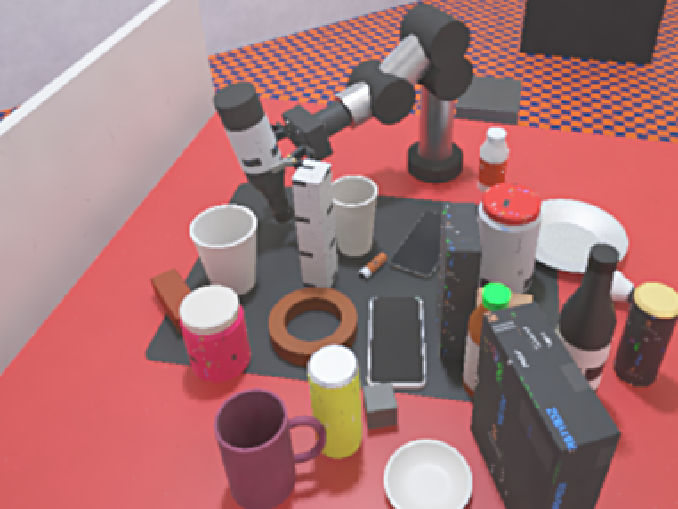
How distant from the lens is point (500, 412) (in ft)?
2.222

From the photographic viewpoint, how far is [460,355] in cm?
86.6

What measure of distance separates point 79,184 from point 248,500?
0.561 meters

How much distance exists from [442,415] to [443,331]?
97 millimetres

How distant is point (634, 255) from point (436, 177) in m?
0.339

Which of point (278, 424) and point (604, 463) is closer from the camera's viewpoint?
point (604, 463)

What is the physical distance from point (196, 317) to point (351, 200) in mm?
316

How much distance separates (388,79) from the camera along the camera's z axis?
38.75 inches

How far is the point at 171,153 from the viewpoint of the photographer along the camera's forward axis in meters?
1.301

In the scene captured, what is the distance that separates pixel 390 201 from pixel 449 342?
0.333 m

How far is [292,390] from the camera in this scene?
854 mm

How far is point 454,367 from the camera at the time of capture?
86.3cm

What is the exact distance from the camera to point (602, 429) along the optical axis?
56.5 cm

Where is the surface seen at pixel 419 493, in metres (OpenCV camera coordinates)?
(0.086, 0.252, 0.743)

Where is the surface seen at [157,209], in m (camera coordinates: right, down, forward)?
(-0.295, -0.076, 1.132)

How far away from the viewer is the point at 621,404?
2.653ft

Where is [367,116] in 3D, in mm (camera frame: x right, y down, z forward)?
(43, -208, 1008)

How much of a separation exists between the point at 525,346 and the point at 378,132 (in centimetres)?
72.4

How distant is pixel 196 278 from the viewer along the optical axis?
1.006 metres

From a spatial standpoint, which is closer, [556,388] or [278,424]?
[556,388]
